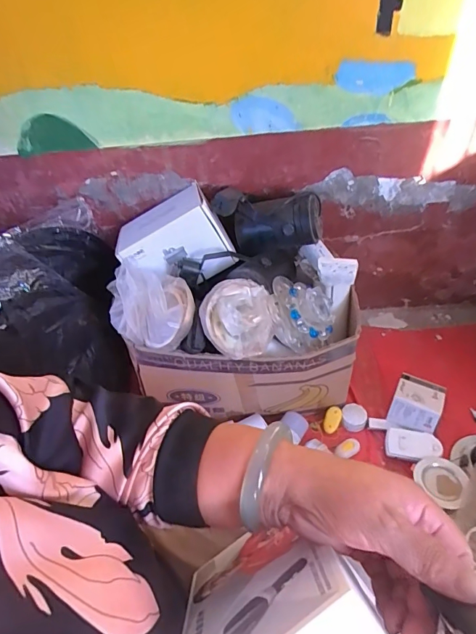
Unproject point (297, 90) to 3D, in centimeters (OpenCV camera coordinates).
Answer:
(10.0, -38.2, 69.3)

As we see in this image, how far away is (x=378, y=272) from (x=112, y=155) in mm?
678

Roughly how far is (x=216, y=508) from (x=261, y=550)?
0.066 meters

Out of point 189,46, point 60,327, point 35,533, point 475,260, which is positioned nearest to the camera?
point 35,533

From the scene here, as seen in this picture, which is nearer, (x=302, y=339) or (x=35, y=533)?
(x=35, y=533)

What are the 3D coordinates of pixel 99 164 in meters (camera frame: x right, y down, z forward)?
(-0.284, -0.312, 0.839)

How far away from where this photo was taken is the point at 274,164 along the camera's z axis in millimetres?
814

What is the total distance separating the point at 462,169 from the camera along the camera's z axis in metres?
0.836

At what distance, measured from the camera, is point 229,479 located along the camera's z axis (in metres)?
0.277

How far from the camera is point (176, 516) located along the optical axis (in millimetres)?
305

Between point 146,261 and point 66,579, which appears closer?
point 66,579

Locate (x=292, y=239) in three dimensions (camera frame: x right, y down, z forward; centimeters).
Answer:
(10.8, -15.6, 82.5)

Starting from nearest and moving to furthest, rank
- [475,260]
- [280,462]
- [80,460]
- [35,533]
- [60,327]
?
[35,533]
[280,462]
[80,460]
[60,327]
[475,260]

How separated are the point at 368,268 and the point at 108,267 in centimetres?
62.7

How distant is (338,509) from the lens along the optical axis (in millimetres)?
240

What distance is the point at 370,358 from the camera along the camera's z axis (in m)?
1.029

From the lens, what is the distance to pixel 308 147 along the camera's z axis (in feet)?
2.596

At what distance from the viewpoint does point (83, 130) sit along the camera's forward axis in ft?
2.698

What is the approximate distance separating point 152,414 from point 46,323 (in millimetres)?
611

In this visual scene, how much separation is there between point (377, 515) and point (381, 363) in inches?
32.96

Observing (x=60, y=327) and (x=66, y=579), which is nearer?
(x=66, y=579)

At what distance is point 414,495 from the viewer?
254 millimetres

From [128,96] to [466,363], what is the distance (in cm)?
95.6
